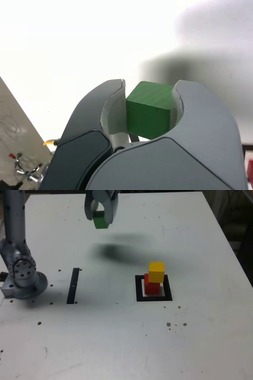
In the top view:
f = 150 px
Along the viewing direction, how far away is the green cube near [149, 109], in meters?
0.113 m
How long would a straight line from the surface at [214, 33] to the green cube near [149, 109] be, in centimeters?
15.1 cm
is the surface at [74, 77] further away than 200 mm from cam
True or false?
true
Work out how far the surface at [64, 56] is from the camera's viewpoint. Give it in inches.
10.8 in
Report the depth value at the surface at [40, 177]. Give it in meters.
2.403 m
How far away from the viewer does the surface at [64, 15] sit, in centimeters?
23.6 cm
